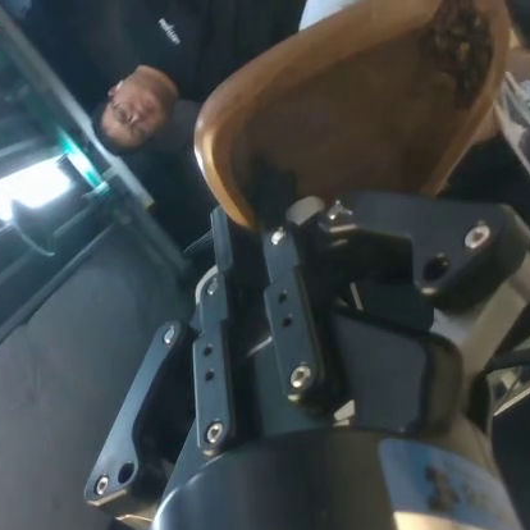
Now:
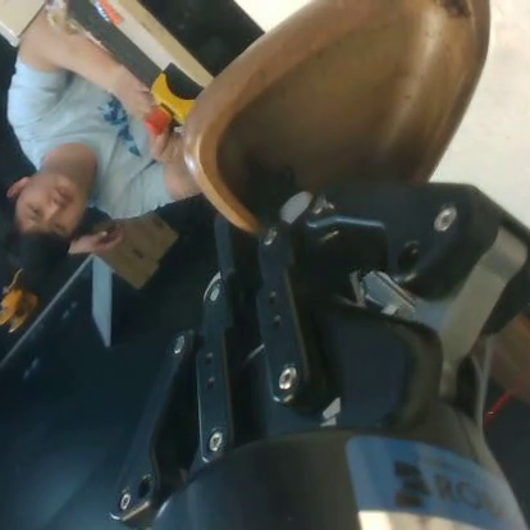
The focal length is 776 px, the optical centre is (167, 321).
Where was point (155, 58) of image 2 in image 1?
out of view
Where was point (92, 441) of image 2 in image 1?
hidden
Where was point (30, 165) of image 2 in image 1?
hidden
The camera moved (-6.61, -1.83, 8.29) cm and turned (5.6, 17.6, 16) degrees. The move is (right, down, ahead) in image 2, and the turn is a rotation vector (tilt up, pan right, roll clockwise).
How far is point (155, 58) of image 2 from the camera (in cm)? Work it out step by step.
Match in image 1: out of view, so can't triangulate
Estimated depth ≈ 131.2 cm
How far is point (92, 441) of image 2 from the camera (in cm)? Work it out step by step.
Match in image 1: hidden, so can't triangulate
Estimated depth ≈ 315.4 cm
